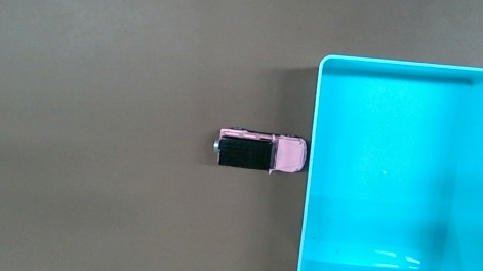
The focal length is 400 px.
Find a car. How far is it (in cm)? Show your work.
Location: (240, 148)
Edges: (257, 169), (262, 132)
Apparent size = sqrt((262 - 257)^2 + (169 - 132)^2) = 37 px
Real size: about 5.1 cm
Depth = focal length * real size / apparent size = 400 * 5.1 / 37 = 55.1 cm
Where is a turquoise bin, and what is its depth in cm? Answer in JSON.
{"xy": [411, 136], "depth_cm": 55.2}
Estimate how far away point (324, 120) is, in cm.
55.4
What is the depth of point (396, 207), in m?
0.570
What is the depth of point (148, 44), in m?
0.546
